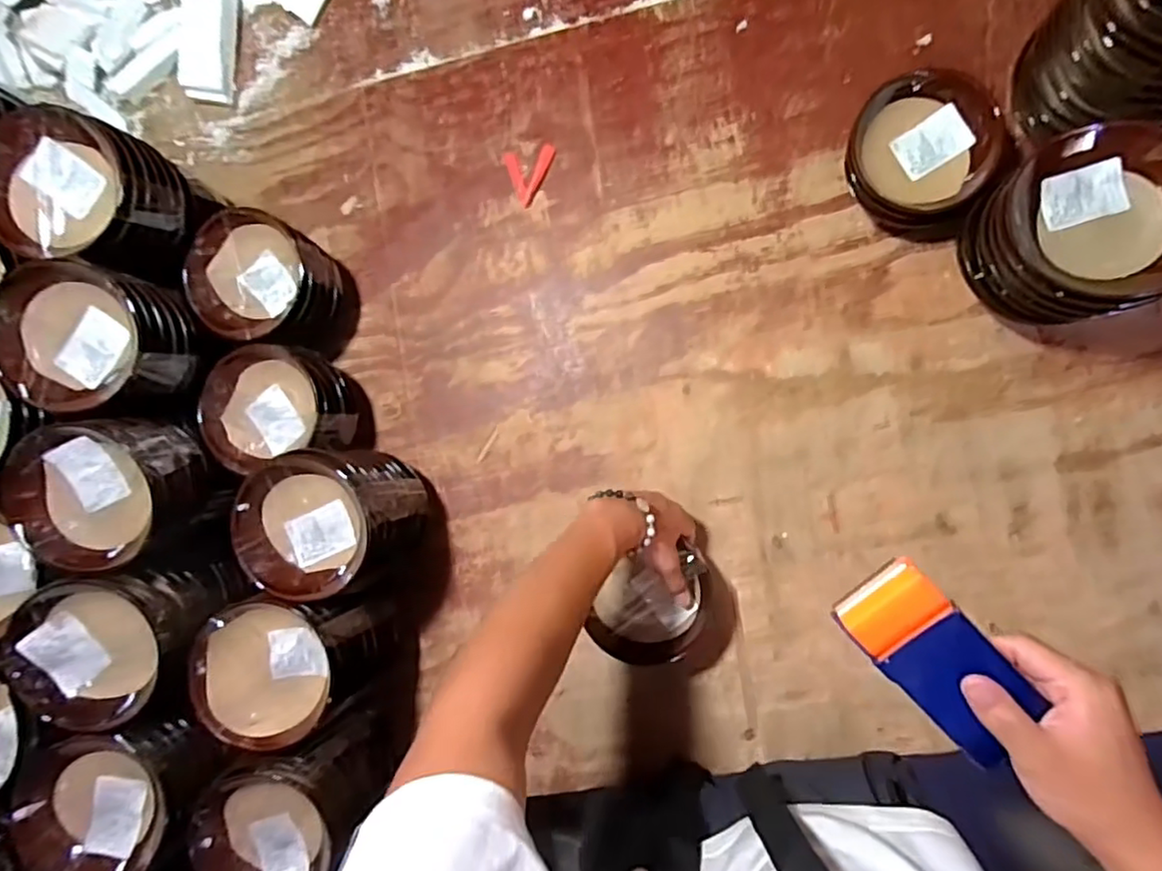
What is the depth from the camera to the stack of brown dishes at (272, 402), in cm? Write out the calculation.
Edge pixels: (197, 406), (367, 406)
Physical span parallel to the image plane: about 20.2 cm
Span in pixels = 367 - 197 = 170 px
Focal length: about 640 px
Distance from the camera = focal length * physical span / span in pixels = 640 * 20.2 / 170 = 76.0 cm
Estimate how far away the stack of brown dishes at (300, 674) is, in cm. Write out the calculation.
Edge pixels: (190, 651), (392, 651)
Physical span parallel to the image plane: about 21.8 cm
Span in pixels = 392 - 190 = 202 px
Distance from the camera = focal length * physical span / span in pixels = 640 * 21.8 / 202 = 69.1 cm
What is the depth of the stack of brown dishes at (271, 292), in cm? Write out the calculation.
Edge pixels: (182, 284), (356, 285)
Physical span parallel to the image plane: about 20.7 cm
Span in pixels = sqrt((356 - 182)^2 + (285 - 284)^2) = 174 px
Distance from the camera = focal length * physical span / span in pixels = 640 * 20.7 / 174 = 76.1 cm
